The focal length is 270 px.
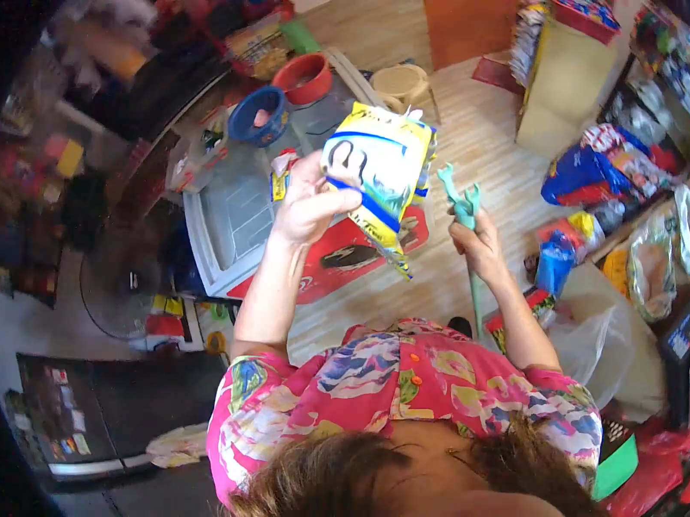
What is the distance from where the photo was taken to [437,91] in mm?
1440

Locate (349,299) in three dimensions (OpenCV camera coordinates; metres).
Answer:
(0.022, 0.214, 1.378)

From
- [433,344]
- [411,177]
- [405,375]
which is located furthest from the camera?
[433,344]

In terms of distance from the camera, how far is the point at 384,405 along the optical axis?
22.0 cm

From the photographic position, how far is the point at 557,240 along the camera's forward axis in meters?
0.69

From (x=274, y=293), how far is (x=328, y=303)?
3.581ft

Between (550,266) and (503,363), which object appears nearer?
(503,363)

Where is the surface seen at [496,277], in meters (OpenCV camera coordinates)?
(0.196, 0.026, 0.302)

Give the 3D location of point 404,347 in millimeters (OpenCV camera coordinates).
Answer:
(73, 112, 313)

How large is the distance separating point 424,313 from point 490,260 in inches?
47.19

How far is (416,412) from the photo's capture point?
20.9 centimetres

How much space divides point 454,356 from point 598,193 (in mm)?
1131

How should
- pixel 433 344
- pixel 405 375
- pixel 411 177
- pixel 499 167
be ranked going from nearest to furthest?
1. pixel 411 177
2. pixel 405 375
3. pixel 433 344
4. pixel 499 167

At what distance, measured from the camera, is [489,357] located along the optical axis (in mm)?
282

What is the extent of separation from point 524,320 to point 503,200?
1.14 m

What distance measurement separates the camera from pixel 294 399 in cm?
23.1

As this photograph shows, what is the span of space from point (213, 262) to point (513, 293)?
32.41 inches

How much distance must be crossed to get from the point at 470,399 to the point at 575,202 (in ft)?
4.16

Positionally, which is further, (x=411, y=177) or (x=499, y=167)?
(x=499, y=167)

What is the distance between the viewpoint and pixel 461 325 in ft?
3.71

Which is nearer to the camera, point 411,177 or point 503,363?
point 411,177

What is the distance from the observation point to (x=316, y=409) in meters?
0.22

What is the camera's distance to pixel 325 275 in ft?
3.35
